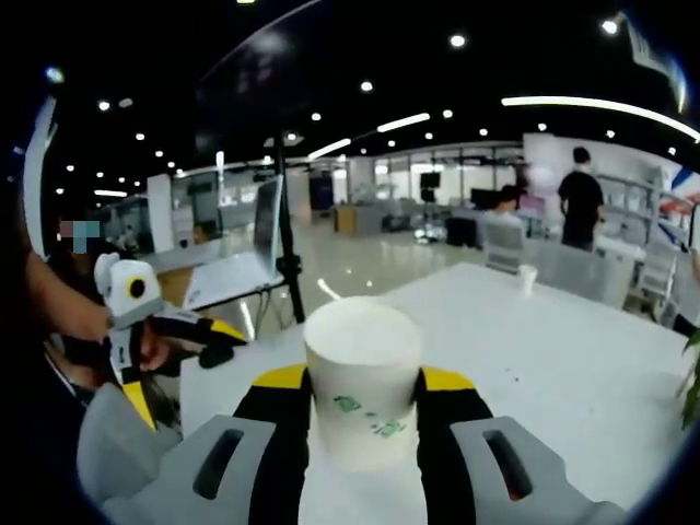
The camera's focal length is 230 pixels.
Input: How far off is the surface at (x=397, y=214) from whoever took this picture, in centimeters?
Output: About 545.9 cm from the camera.
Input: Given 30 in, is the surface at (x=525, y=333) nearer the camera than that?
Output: Yes.
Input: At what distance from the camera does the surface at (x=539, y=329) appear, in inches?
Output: The surface at (x=539, y=329) sits about 18.9 in away.
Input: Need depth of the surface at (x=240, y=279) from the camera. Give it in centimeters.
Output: Looks like 54.6 cm.
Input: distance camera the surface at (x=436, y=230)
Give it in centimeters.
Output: Roughly 493.0 cm.
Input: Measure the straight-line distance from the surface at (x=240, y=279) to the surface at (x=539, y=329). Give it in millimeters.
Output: Approximately 820 mm.
